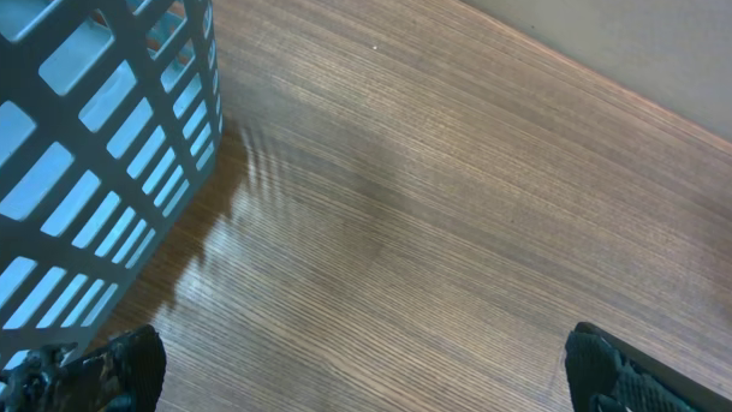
- closer to camera (the point at (665, 151) vs the point at (132, 28)): The point at (132, 28).
- range the point at (588, 149) to the point at (684, 89): 12.4 cm.
- deeper object, the point at (684, 89) vs the point at (435, 291): The point at (684, 89).
